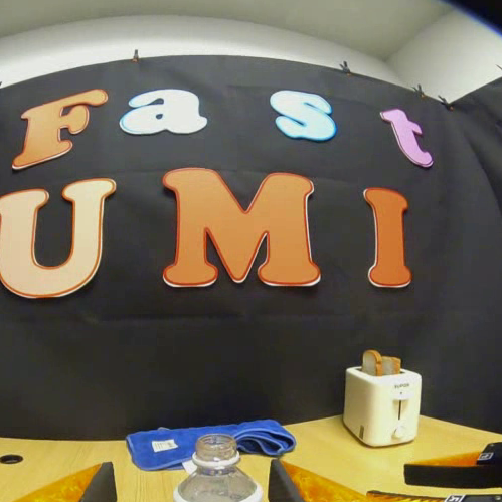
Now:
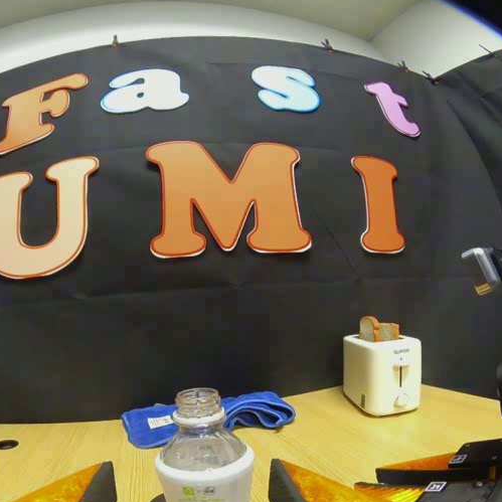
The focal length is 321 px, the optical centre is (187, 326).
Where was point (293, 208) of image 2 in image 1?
[304, 241]
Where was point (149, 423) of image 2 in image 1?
[153, 445]
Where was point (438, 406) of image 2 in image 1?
[434, 438]
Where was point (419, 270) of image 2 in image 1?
[423, 304]
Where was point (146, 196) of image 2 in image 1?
[161, 223]
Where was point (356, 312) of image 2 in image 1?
[360, 345]
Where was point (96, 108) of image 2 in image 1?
[114, 127]
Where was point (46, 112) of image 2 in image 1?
[65, 128]
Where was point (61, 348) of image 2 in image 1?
[70, 369]
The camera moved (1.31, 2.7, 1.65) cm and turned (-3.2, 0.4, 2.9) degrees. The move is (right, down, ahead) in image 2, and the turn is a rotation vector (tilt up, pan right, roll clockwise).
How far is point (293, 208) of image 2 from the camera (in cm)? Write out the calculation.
Same point in image 1: (304, 241)
Lens distortion: too large to triangulate
Depth by eye ≈ 64.8 cm
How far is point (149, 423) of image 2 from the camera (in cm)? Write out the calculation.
Same point in image 1: (153, 445)
Lens distortion: too large to triangulate
Depth by eye ≈ 60.5 cm
